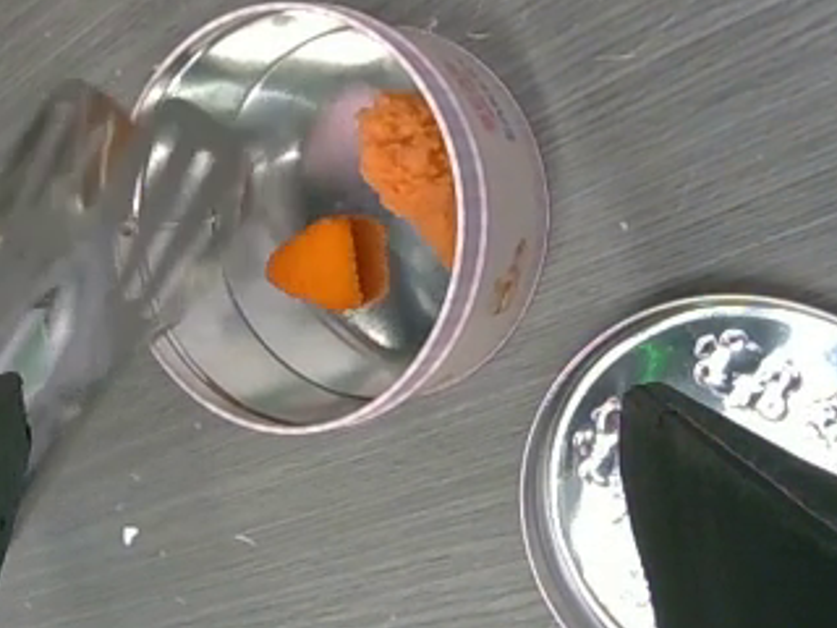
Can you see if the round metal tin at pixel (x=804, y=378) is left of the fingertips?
no
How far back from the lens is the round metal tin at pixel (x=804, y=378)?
30.1 centimeters
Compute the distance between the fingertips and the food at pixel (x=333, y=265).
21.4 centimeters
